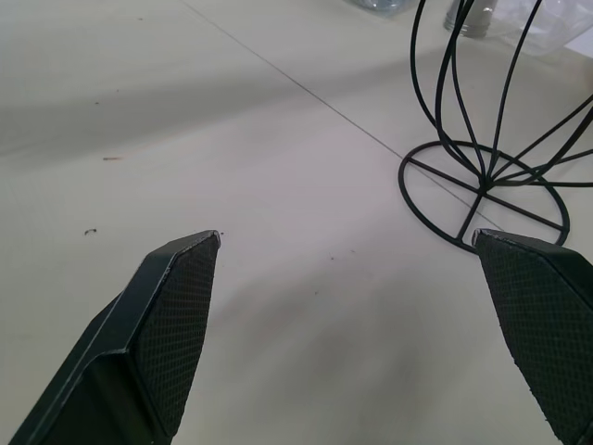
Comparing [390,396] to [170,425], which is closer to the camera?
[170,425]

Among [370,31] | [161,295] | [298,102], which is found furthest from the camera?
[370,31]

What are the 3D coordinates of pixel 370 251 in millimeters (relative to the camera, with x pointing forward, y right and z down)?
(218, 47, 18)

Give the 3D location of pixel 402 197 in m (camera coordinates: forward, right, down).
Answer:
(0.257, 0.078, -0.017)

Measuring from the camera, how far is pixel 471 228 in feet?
0.796

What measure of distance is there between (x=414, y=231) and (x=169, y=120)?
7.92 inches

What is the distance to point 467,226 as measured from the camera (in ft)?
0.796

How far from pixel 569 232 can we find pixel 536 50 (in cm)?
31.0

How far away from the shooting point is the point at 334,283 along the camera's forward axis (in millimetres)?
198

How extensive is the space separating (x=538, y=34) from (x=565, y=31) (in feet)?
0.086

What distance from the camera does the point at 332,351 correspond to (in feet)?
0.543

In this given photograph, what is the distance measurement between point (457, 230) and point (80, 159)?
25.8 cm

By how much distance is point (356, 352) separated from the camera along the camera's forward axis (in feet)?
0.545

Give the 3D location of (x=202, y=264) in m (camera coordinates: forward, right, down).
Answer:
(0.089, -0.021, 0.010)

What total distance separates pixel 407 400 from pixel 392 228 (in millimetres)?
114

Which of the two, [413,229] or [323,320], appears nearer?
[323,320]

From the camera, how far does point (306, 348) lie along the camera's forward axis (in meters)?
0.165

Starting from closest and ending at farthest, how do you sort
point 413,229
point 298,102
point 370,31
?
point 413,229 → point 298,102 → point 370,31

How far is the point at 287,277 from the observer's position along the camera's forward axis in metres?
0.197

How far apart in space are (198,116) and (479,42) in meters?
0.377

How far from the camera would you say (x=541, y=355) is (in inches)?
2.92

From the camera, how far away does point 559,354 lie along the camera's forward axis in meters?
0.069

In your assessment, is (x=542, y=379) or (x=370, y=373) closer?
(x=542, y=379)
